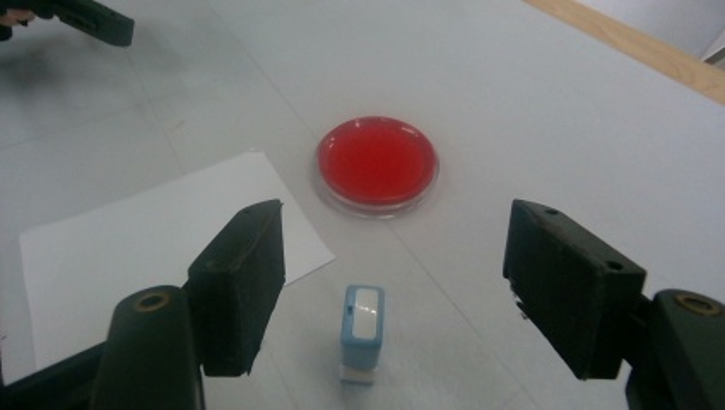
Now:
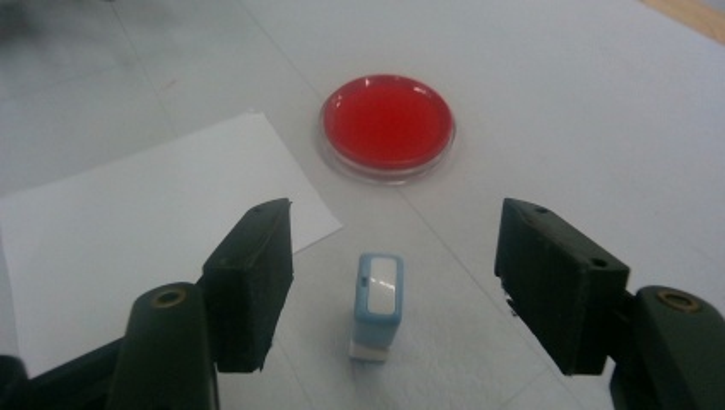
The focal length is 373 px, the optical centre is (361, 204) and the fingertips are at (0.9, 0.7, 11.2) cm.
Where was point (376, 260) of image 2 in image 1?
[361, 291]
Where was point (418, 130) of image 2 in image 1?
[404, 168]
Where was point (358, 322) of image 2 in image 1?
[344, 346]
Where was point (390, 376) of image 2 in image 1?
[378, 397]
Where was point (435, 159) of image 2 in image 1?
[420, 194]
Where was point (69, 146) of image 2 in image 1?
[83, 183]
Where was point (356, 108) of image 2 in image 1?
[348, 147]
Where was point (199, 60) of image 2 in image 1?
[205, 102]
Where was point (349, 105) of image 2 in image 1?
[342, 144]
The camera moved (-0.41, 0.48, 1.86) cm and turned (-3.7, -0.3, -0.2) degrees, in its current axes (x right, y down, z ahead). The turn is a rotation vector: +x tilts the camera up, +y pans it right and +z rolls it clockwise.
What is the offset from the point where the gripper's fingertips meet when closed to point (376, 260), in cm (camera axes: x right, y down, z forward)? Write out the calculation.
Same point in image 1: (361, 291)
Lens distortion: small, but the parallax is too slight for a reliable depth
Depth by eye ≈ 11.9 cm
Right of the camera = (x - centre x) × depth / focal length = (376 - 361) × 11.9 / 373 = 0.5 cm
Down from the camera = (y - centre y) × depth / focal length = (260 - 204) × 11.9 / 373 = 1.8 cm
From the fingertips = (right, down, depth) - fingertips = (0.5, 1.8, 11.9) - (0.9, 0.7, 11.2) = (-0.4, 1.1, 0.7) cm
Between the fingers? maybe
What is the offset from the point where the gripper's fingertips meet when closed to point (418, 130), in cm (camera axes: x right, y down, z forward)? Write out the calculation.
Same point in image 1: (404, 168)
Lens distortion: small
Corrected for the turn = (404, 168) rotated by (3.7, 0.3, 0.2) degrees = (407, 144)
Disparity in y = 144 - 130 = 14 px
Pixels from centre = 144 - 204 = -60 px
Depth = (focal length × move down - pixels from centre × move ahead) / disparity = (373 × 0.48 - (-60) × 1.86) / 14 = (179.04 - (-111.6)) / 14 = 290.64 / 14 = 20.8 cm
Right of the camera = (x - centre x) × depth / focal length = (418 - 361) × 20.8 / 373 = 3.2 cm
Down from the camera = (y - centre y) × depth / focal length = (130 - 204) × 20.8 / 373 = -4.1 cm
From the fingertips = (right, down, depth) - fingertips = (3.2, -4.1, 20.8) - (0.9, 0.7, 11.2) = (2.3, -4.8, 9.6) cm
Between the fingers? no
